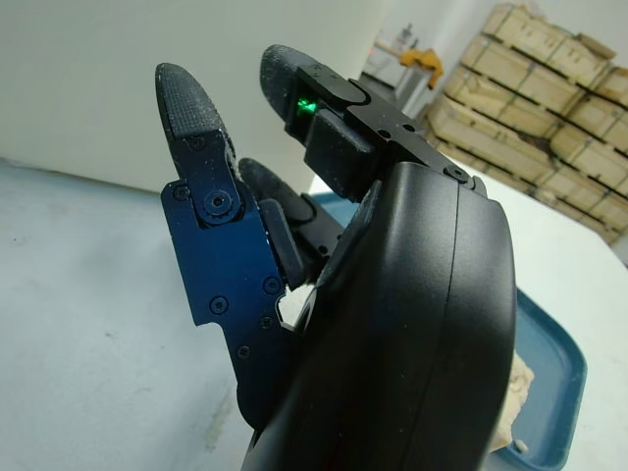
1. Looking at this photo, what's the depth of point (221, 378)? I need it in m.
0.152 m.
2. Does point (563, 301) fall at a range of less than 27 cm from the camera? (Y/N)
N.
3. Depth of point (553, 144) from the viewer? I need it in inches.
116.6 in.
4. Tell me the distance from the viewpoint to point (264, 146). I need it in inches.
8.1 in.
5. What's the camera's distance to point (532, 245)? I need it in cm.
43.4 cm.
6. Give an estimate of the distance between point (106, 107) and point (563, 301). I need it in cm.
49.4 cm.
